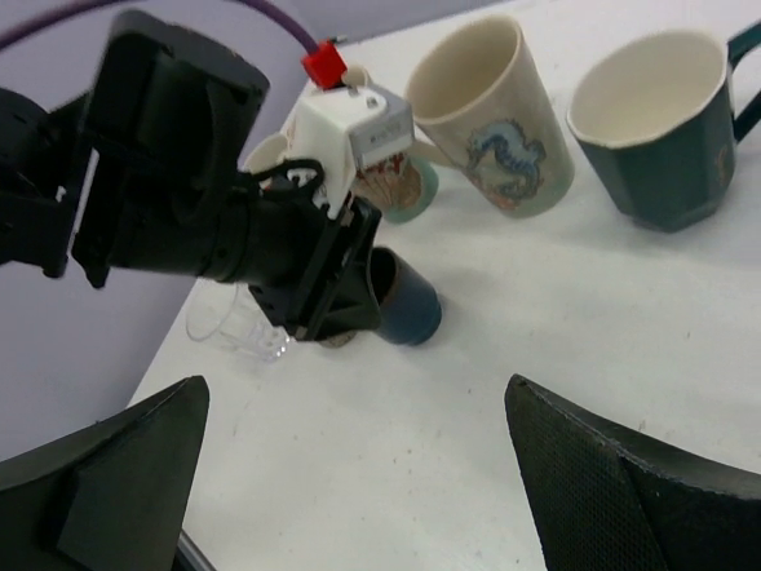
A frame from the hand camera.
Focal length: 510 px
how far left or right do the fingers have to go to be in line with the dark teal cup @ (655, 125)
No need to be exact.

Right: 17cm

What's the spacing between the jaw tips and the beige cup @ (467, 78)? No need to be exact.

Approx. 33cm

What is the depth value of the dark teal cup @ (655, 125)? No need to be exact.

Approx. 29cm

